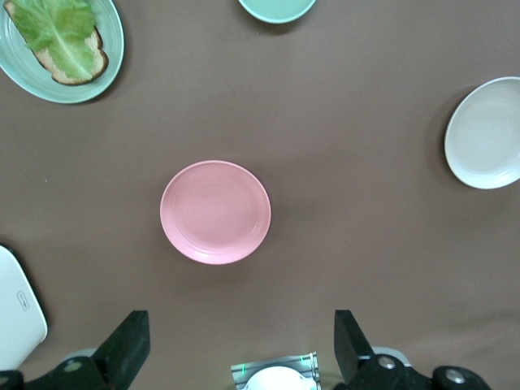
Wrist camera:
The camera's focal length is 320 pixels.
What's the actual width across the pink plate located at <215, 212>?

19.9 cm

